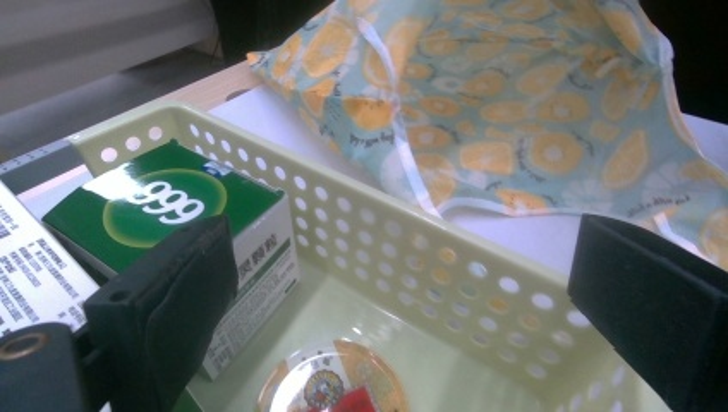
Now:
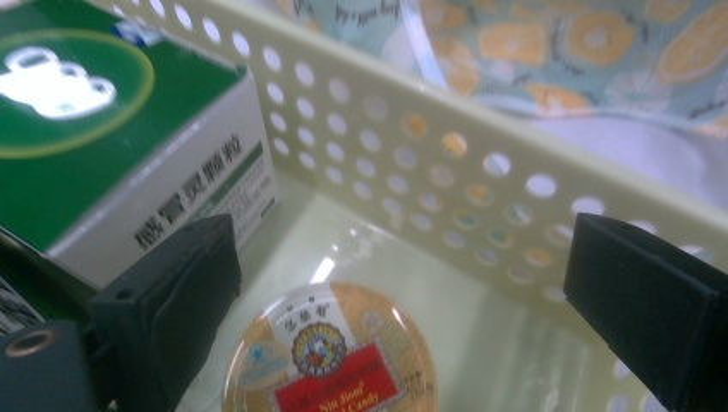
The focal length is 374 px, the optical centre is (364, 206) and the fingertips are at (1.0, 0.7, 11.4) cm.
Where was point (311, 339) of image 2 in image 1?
[318, 381]
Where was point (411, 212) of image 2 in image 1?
[397, 290]
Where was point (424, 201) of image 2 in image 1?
[405, 282]
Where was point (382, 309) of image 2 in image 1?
[371, 362]
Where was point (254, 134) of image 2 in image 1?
[286, 233]
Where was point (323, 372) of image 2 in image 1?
[325, 406]
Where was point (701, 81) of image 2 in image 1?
[630, 188]
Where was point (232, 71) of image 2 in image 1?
[275, 192]
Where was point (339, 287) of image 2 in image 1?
[340, 344]
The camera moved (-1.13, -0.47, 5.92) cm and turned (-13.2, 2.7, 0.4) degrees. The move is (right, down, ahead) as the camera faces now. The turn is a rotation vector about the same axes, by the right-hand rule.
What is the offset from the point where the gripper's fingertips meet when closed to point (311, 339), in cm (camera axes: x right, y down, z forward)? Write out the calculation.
In image 1: (318, 381)
Lens distortion: small
Corrected for the turn = (318, 381) rotated by (13.2, -2.7, -0.4) degrees = (305, 286)
Parallax in y = 286 - 339 = -53 px
Pixels from centre = 286 - 206 = 80 px
Depth = (focal length * move down - pixels from centre * move ahead) / parallax = (374 * (-0.47) - 80 * 5.92) / (-53) = (-175.78 - 473.6) / (-53) = -649.38 / (-53) = 12.3 cm
Right of the camera = (x - centre x) * depth / focal length = (311 - 364) * 12.3 / 374 = -1.7 cm
Down from the camera = (y - centre y) * depth / focal length = (339 - 206) * 12.3 / 374 = 4.4 cm
Offset = (right, down, depth) - fingertips = (-1.7, 4.4, 12.3) - (1.0, 0.7, 11.4) = (-2.7, 3.7, 0.9) cm
Between the fingers? no
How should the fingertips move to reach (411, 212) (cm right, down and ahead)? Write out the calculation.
In image 1: (397, 290)
Lens distortion: small
Corrected for the turn = (397, 290) rotated by (13.2, -2.7, -0.4) degrees = (379, 202)
Parallax in x = 379 - 411 = -32 px
Pixels from centre = 379 - 364 = 15 px
Depth = (focal length * move right - pixels from centre * move ahead) / parallax = (374 * (-1.13) - 15 * 5.92) / (-32) = (-422.62 - 88.8) / (-32) = -511.42 / (-32) = 16.0 cm
Right of the camera = (x - centre x) * depth / focal length = (411 - 364) * 16.0 / 374 = 2.0 cm
Down from the camera = (y - centre y) * depth / focal length = (212 - 206) * 16.0 / 374 = 0.3 cm
Offset = (right, down, depth) - fingertips = (2.0, 0.3, 16.0) - (1.0, 0.7, 11.4) = (1.0, -0.4, 4.6) cm
Between the fingers? no
